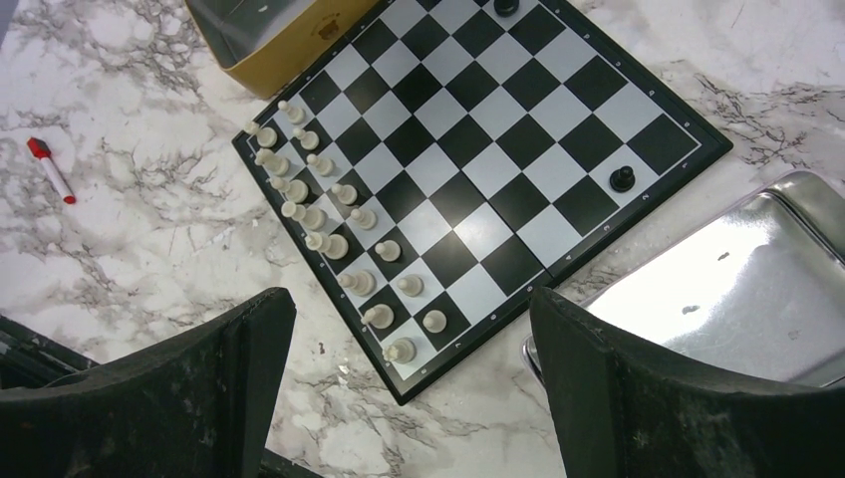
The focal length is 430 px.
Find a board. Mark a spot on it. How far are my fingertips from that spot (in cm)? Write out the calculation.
Where the fingertips would meet: at (409, 296), depth ≈ 14.9 cm
Board: at (482, 114), depth ≈ 32.7 cm
Ahead = object depth - fingertip depth = 32.7 - 14.9 = 17.8 cm
Right of the fingertips ≈ 4.9 cm
Down from the fingertips ≈ -11.5 cm
Straight-line distance = √(ahead² + right² + down²) = √(17.8² + 4.9² + (-11.5)²) = 21.8 cm
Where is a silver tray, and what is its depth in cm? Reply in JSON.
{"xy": [734, 299], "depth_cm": 26.9}
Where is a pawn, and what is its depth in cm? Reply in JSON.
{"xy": [306, 136], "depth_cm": 35.7}
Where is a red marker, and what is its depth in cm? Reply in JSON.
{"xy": [36, 144], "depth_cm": 48.8}
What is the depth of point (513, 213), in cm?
30.8
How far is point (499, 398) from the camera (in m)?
0.306
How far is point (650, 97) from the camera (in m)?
0.292
